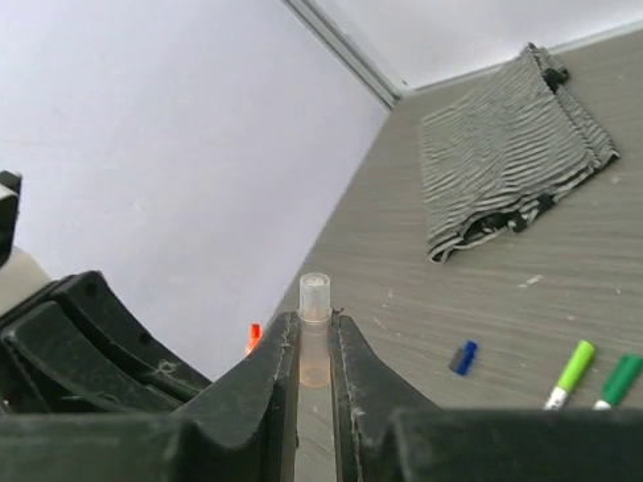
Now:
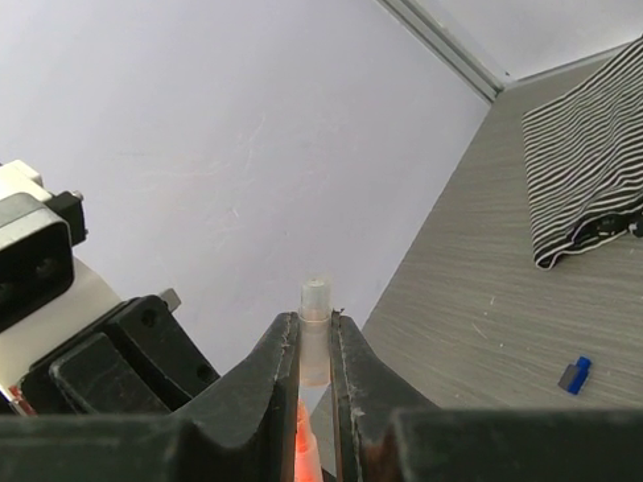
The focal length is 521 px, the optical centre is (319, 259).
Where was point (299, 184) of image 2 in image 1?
[204, 180]
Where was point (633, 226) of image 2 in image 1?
[512, 223]
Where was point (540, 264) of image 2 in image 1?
[434, 259]
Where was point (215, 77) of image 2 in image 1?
[117, 66]
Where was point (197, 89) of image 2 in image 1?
[97, 77]
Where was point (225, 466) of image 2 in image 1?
on the gripper
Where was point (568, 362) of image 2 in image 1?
[457, 347]
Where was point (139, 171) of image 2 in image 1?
[31, 160]
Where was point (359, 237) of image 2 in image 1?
[264, 234]
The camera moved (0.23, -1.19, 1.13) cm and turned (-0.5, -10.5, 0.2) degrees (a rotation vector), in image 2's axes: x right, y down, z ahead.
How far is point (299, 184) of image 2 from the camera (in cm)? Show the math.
Match in image 1: (204, 180)
Lens distortion: small
Corrected for the turn = (204, 180) rotated by (0.5, 10.5, -0.2) degrees = (301, 177)
Parallax in y = 177 - 184 = -7 px, too small to triangulate
Depth by eye ≈ 81.9 cm
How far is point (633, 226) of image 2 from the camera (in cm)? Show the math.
Match in image 1: (512, 223)
Lens distortion: small
Corrected for the turn = (512, 223) rotated by (0.5, 10.5, -0.2) degrees = (630, 214)
Parallax in y = 214 - 226 = -12 px
Pixels from centre = 214 - 259 = -45 px
Depth = (focal length * move down - pixels from centre * move ahead) / parallax = (521 * (-1.19) - (-45) * 1.13) / (-12) = (-619.99 - (-50.85)) / (-12) = -569.14 / (-12) = 47.4 cm
